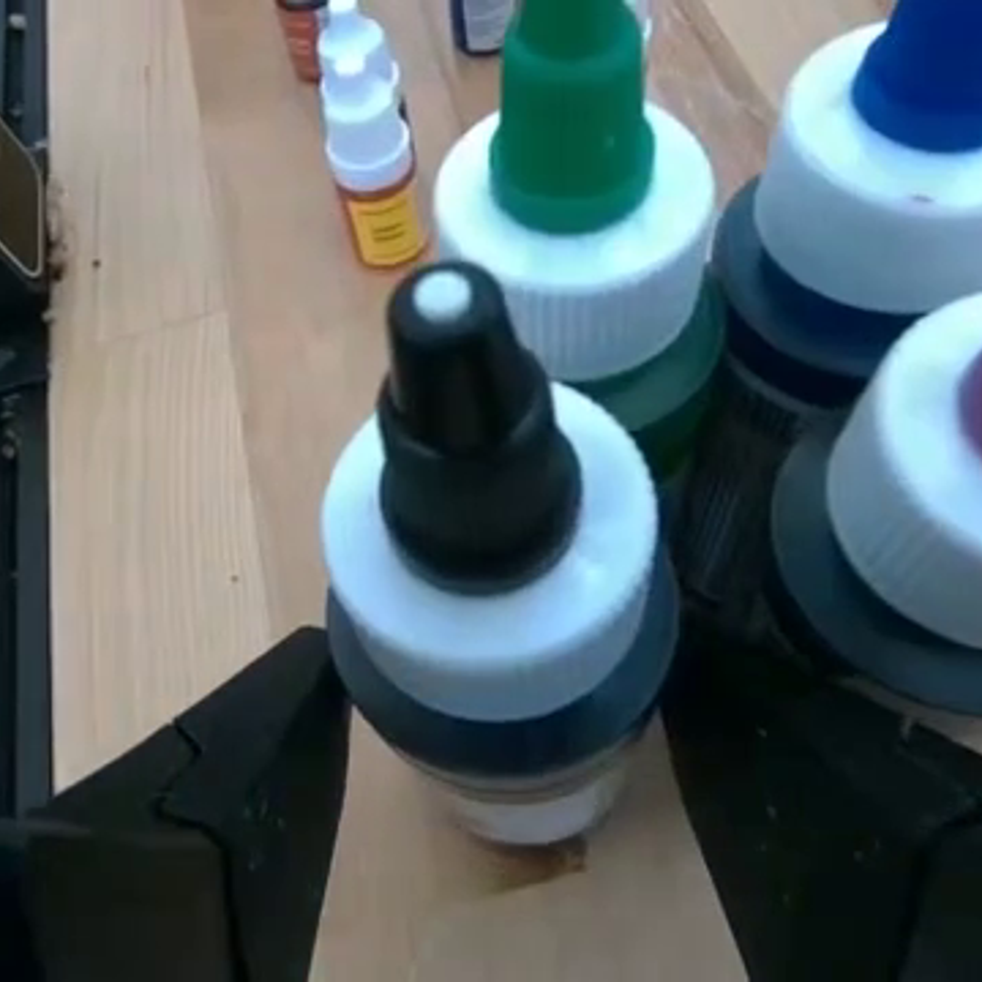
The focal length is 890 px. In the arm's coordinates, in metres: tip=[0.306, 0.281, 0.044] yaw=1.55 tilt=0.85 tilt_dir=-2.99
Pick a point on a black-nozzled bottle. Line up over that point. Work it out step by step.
Black-nozzled bottle: at (492, 557)
Going straight down, the gripper lands at: (508, 648)
Error right in the picture ~ 0.003 m
Error up in the picture ~ -0.007 m, ignoring height (the point only appears above the landing spot because of the viewpoint)
Picture right, in the arm's axes = (cos(yaw), sin(yaw)) = (cos(1.55), sin(1.55)) = (0.021, 1.000)
Picture up, in the arm's axes = (-sin(yaw), cos(yaw)) = (-1.000, 0.021)
Move = error right * picture right + error up * picture up = 0.003 * (0.021, 1.000) + (-0.007) * (-1.000, 0.021) = (0.007, 0.003) m
Target = tip + move = (0.306, 0.281) + (0.007, 0.003) = (0.313, 0.284) m
Distance to move = sqrt(0.007**2 + 0.003**2) = 0.008 m
Lined up before moving (within 0.02 m)? 0.008 < 0.02, so yes
